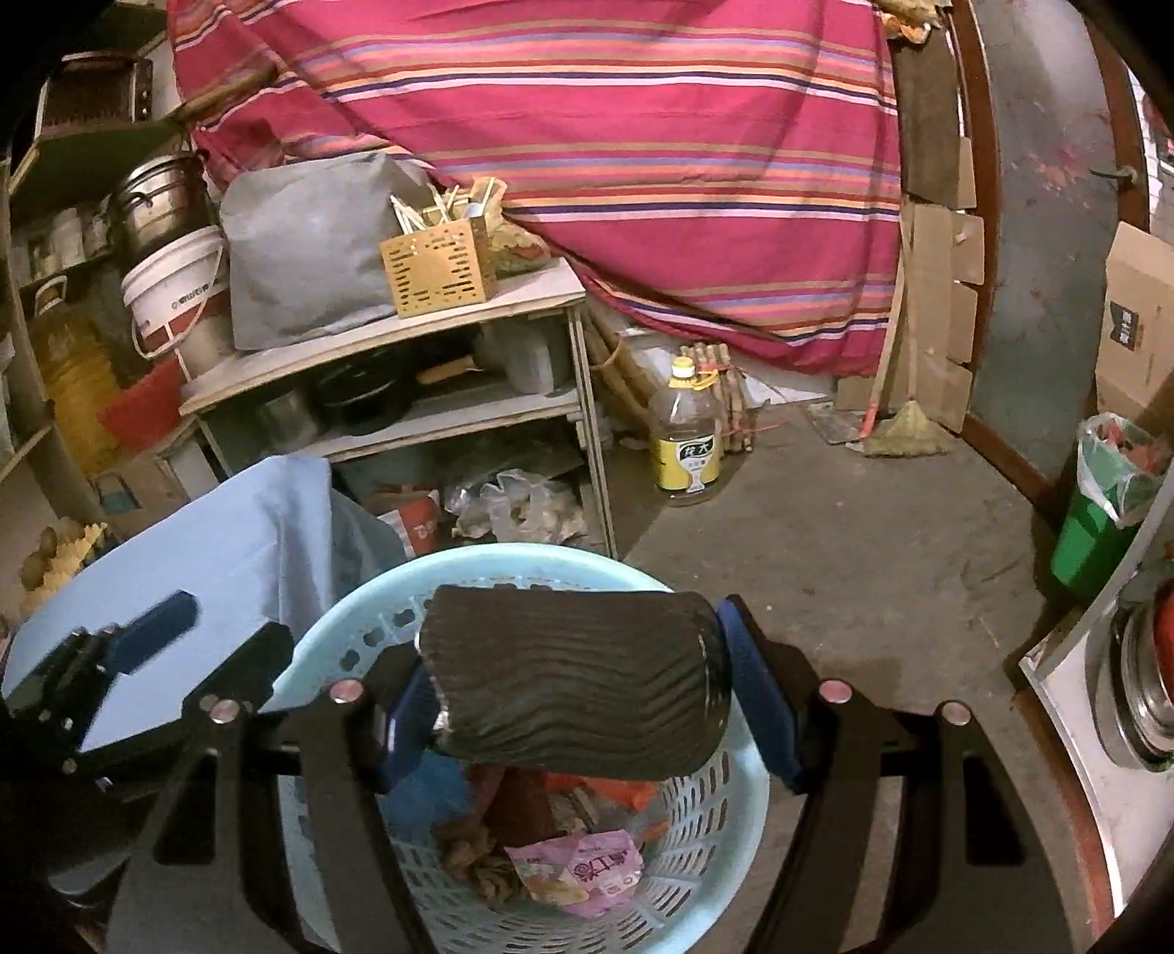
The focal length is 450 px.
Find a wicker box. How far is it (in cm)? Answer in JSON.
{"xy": [442, 266], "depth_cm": 58.4}
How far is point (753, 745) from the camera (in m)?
0.153
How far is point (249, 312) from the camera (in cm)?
70.8
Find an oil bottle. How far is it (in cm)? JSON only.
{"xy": [687, 415], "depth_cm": 94.5}
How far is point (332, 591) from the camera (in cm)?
33.3
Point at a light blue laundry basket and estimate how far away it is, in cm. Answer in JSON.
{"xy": [698, 862], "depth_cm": 14.0}
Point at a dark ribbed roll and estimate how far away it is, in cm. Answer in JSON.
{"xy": [560, 680], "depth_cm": 8.9}
